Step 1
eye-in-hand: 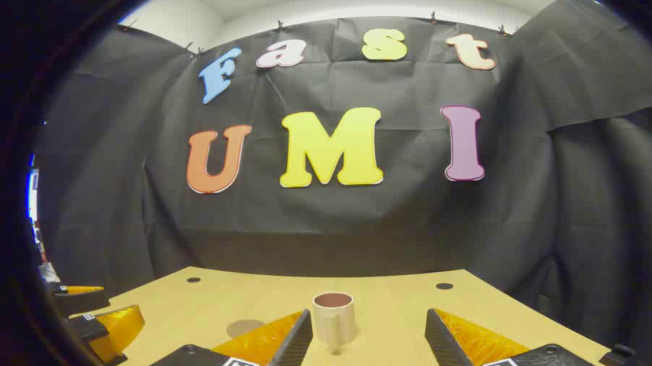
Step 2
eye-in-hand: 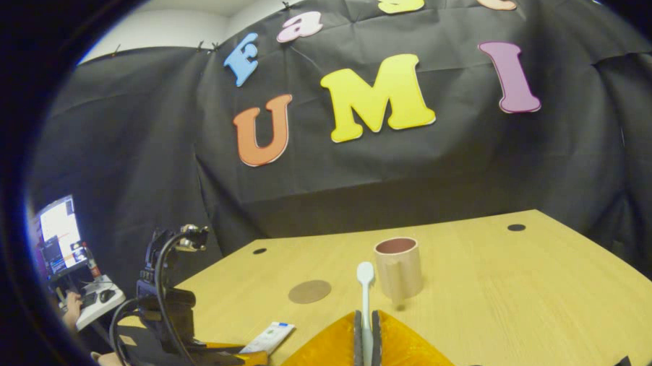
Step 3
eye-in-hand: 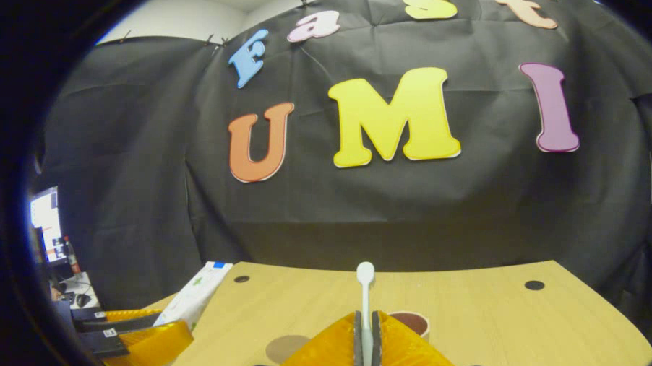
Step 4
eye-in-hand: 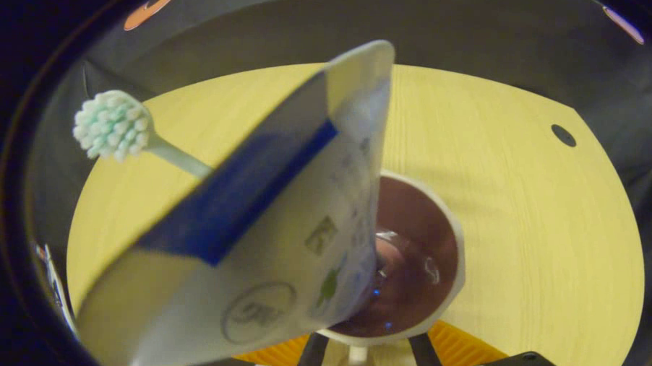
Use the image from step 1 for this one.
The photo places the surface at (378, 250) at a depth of 728mm.
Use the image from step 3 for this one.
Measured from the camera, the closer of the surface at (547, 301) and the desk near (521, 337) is the desk near (521, 337).
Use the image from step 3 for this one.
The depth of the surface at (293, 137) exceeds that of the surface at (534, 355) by 593mm.
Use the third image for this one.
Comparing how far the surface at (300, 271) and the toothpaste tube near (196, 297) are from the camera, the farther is the surface at (300, 271).
